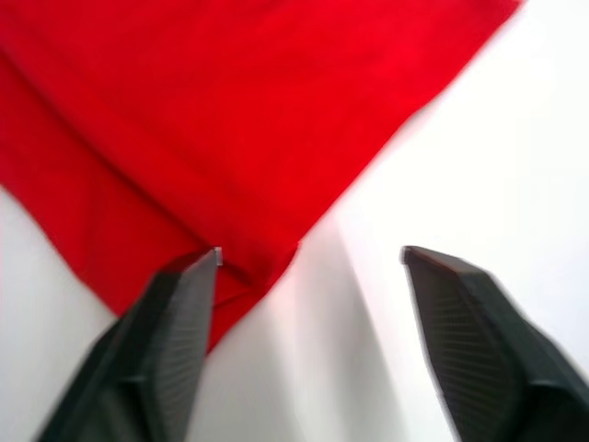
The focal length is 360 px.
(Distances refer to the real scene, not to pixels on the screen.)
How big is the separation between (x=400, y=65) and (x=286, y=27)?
60 mm

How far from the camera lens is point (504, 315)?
64 mm

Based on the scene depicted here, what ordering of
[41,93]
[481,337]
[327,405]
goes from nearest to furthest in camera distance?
[481,337], [327,405], [41,93]

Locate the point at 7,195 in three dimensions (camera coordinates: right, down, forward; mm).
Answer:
(-115, -9, 142)

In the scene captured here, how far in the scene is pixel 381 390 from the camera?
114 millimetres

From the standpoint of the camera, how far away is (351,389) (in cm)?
11.4

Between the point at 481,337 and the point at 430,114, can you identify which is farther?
the point at 430,114

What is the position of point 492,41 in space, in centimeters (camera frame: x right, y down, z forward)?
(10.4, -9.3, 18.8)

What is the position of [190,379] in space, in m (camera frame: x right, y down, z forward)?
(-0.021, 0.033, 0.072)

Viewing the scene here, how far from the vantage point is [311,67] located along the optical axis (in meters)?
0.166

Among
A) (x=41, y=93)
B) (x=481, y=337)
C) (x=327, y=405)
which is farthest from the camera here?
(x=41, y=93)

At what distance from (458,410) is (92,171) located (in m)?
0.145

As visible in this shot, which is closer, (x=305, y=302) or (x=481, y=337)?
(x=481, y=337)

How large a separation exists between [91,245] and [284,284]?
0.070 meters

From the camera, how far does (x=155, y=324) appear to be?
0.063m

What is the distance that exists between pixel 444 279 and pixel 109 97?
0.152 m

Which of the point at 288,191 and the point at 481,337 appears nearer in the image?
the point at 481,337

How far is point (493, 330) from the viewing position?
0.203ft

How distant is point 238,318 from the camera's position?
0.397 ft

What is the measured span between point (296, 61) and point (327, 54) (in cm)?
1.5

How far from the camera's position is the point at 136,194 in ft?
0.448

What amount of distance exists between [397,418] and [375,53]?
0.502 feet

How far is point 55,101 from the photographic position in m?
0.152
